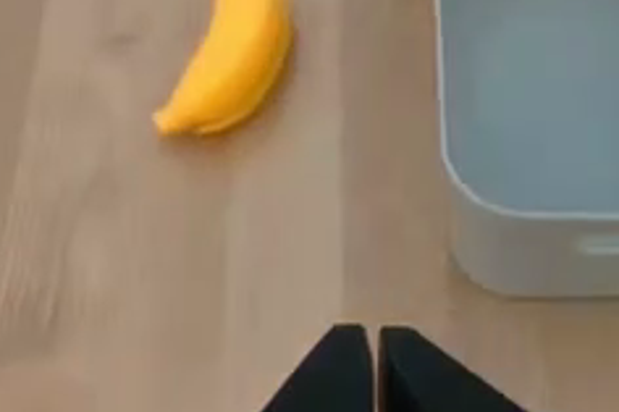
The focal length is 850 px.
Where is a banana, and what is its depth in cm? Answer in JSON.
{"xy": [232, 72], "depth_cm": 33.9}
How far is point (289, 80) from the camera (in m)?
0.368
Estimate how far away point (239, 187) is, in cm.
34.6
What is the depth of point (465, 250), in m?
0.288
